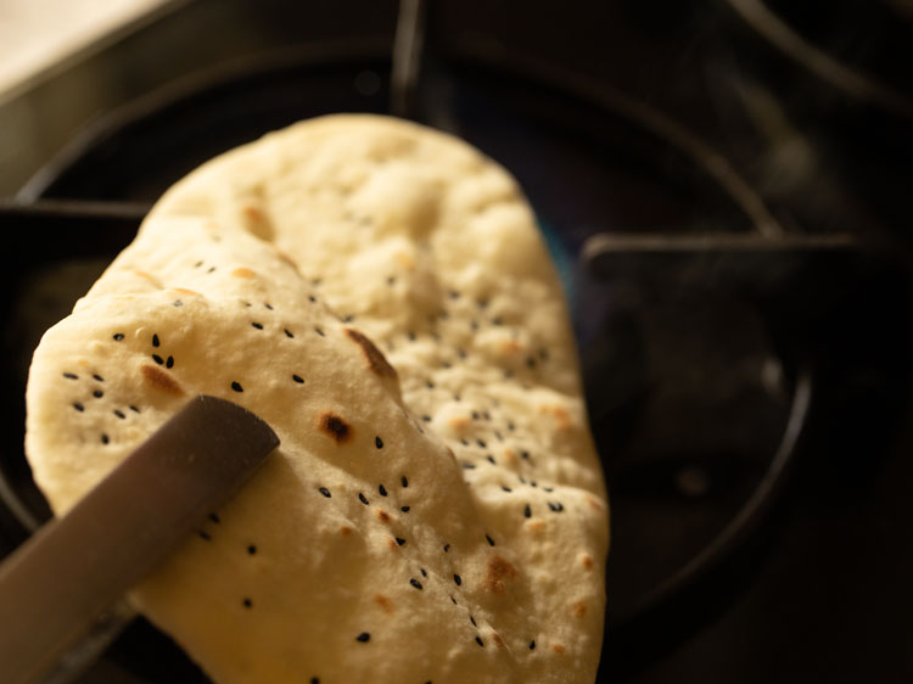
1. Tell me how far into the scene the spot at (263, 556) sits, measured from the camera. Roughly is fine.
Roughly 31 centimetres.
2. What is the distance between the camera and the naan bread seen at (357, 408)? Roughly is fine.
34 centimetres, roughly.
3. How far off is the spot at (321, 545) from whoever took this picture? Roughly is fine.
Approximately 32 centimetres.
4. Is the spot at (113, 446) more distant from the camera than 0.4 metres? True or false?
False.
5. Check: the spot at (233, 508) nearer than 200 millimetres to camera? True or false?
False.
